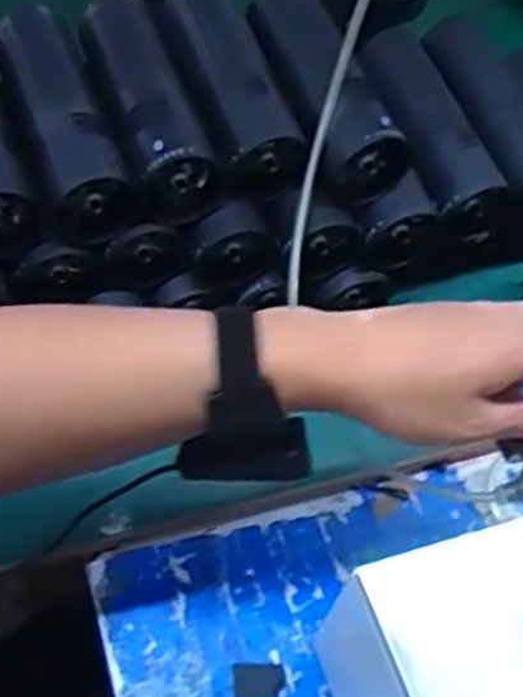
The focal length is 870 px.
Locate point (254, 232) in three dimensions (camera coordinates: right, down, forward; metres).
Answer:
(-0.005, -0.075, 0.599)

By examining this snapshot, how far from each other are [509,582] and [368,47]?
1.385ft

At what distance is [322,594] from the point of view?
1.887 ft

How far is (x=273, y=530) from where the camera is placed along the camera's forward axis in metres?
0.60

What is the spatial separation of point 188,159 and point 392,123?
0.425 ft

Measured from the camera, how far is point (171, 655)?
1.773 feet

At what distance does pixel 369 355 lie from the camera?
16.55 inches

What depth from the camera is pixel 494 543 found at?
43.9 centimetres

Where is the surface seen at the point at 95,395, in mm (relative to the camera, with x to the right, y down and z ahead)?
(-78, 23, 405)

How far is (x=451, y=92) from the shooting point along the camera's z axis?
669 mm

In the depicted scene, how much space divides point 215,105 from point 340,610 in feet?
1.12

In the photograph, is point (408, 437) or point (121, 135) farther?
point (121, 135)

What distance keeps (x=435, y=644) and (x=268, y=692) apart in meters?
0.16

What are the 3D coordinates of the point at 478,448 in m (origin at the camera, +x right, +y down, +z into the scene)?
(0.159, 0.076, 0.643)

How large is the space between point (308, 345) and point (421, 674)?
171 mm

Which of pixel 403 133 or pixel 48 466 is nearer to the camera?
pixel 48 466

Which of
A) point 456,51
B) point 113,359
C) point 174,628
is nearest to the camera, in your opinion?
point 113,359

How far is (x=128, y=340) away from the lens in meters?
0.41

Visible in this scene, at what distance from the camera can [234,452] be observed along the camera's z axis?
451 mm

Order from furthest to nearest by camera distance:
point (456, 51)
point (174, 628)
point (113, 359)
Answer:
point (456, 51)
point (174, 628)
point (113, 359)

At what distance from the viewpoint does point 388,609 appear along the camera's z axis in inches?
16.64

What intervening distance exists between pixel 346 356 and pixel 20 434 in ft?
0.52

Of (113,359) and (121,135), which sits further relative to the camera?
(121,135)
